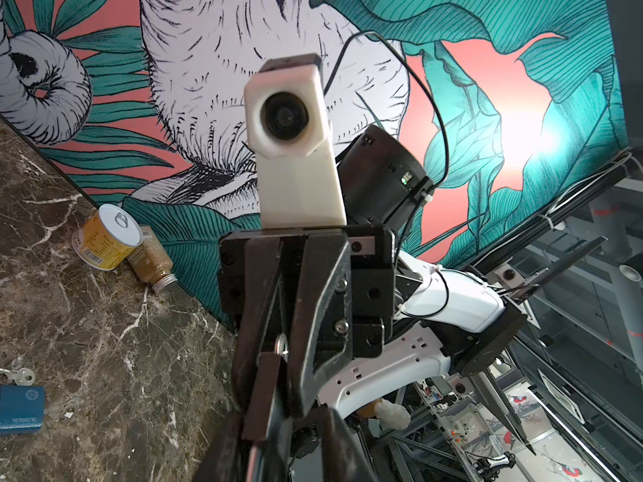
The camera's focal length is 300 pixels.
Moving the blue padlock the greatest distance sideways to touch a side border, which border, right or left, would it touch?
right
Would a gripper starting at the right edge of the image have more or less risk of hitting the blue padlock than one at the left edge?
less
